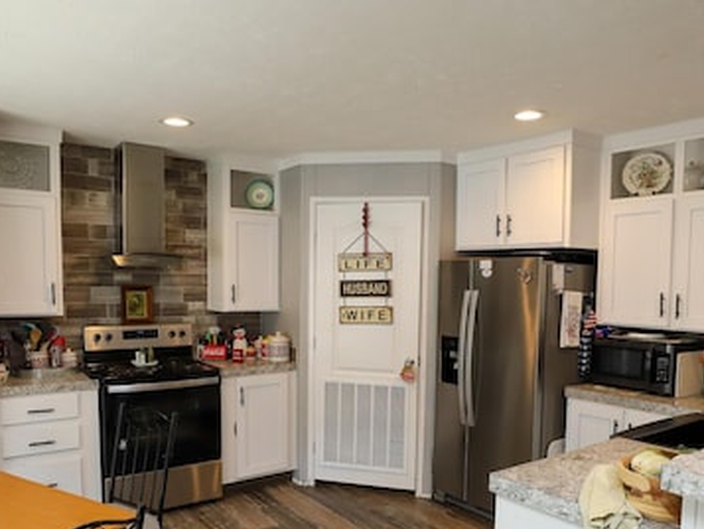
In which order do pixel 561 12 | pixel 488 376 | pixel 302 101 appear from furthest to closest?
pixel 488 376 → pixel 302 101 → pixel 561 12

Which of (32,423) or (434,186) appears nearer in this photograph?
(32,423)

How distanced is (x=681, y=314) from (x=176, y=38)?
9.30 ft

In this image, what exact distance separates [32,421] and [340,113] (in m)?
2.36

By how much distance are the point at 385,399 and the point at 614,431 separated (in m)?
1.45

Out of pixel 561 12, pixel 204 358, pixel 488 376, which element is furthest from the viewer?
pixel 204 358

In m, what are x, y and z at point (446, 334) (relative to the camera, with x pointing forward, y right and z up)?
(3.80, 0.61, -0.46)

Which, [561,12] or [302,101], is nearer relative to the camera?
[561,12]

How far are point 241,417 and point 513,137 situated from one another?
97.5 inches

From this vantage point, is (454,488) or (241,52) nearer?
(241,52)

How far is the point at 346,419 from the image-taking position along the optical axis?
4.02 metres

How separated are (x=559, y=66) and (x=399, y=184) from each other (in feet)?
5.45

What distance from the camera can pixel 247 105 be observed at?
3.03 m

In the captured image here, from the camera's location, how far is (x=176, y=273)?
4.30 m

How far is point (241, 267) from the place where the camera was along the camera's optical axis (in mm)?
4242

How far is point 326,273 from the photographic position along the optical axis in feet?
13.5

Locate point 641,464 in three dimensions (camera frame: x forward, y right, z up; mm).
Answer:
(1482, 751, -520)

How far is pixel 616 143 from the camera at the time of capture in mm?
3521

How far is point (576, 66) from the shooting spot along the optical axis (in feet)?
8.02

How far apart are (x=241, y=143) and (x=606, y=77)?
2170 mm

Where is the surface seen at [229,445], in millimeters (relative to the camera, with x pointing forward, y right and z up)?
(3850, -816, -1210)

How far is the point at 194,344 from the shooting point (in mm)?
4322

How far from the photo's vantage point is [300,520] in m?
3.45
